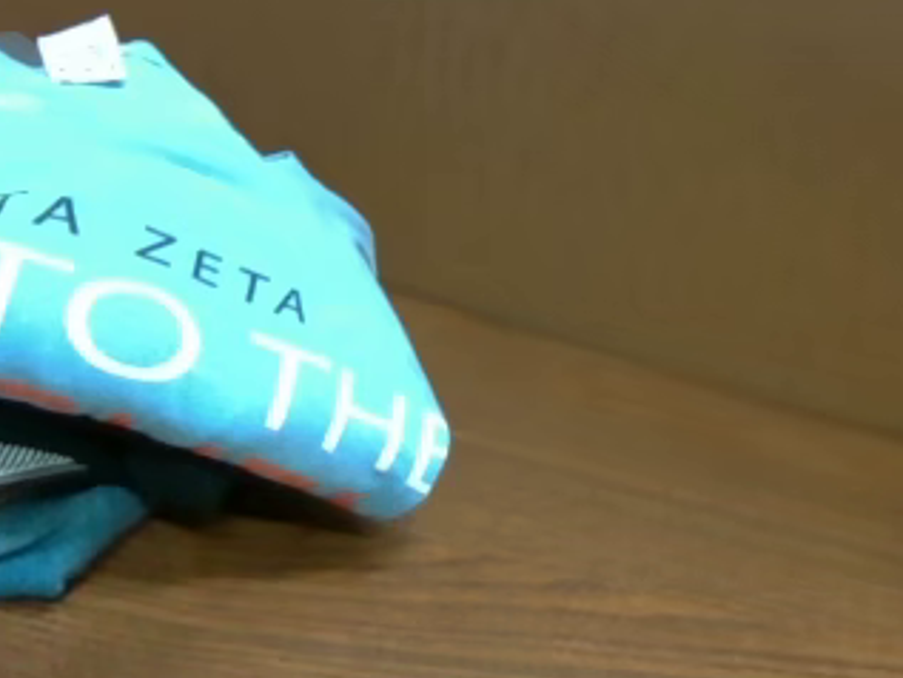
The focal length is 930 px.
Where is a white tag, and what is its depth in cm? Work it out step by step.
Location: (81, 52)
Endpoints: (47, 69), (118, 46)
Size in the image = √((118 - 47)² + (69 - 46)²) = 75 px
Real size ≈ 2.7 cm
Distance from the camera = focal length × real size / size in the image = 930 × 2.7 / 75 = 33.5 cm
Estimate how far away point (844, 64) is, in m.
0.524
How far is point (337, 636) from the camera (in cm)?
33.5
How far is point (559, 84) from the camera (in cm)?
53.3
